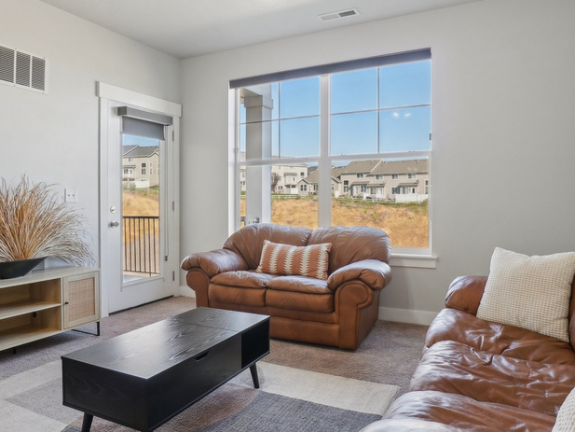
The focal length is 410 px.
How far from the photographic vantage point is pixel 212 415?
2.16 metres

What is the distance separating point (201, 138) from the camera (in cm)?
491

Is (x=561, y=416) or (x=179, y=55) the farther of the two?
(x=179, y=55)

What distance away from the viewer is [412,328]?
3.65 meters

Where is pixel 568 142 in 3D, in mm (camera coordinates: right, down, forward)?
(2267, -595, 3287)

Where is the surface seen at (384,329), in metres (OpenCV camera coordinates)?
(0.85, 1.00, 3.62)

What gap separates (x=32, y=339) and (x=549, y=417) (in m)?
3.19

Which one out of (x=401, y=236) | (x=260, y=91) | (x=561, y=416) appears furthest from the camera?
(x=260, y=91)

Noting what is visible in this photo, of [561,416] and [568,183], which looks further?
[568,183]

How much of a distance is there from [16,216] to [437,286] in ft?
11.6

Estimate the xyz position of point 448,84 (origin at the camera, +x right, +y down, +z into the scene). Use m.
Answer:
(1.46, -1.19, 3.68)

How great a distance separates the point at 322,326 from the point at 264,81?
2.77 m

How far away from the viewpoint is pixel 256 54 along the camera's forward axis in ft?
15.0

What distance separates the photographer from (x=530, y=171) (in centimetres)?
342

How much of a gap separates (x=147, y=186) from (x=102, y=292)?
4.21 ft

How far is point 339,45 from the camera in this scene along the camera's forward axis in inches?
162

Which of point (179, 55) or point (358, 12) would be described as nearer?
point (358, 12)

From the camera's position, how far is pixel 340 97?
427 centimetres

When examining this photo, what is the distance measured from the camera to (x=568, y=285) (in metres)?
2.15

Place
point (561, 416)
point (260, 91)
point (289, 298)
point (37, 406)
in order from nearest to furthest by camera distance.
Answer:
point (561, 416) < point (37, 406) < point (289, 298) < point (260, 91)

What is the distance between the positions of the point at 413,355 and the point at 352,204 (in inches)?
66.7

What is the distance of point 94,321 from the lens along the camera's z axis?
3518 millimetres

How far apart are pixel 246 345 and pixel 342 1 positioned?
2932 millimetres
